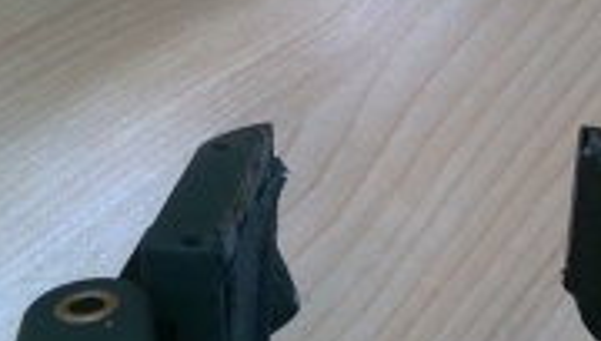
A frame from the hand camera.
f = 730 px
From the viewpoint of this photo, the surface at (472, 185) is 180 mm away.
The surface at (355, 172) is at a depth of 174 mm.
From where the picture was taken, the surface at (58, 272) is about 152 mm away.
In camera coordinates, the surface at (372, 325) has a depth of 162 mm.
Looking through the camera, the surface at (65, 208) is about 157 mm away.
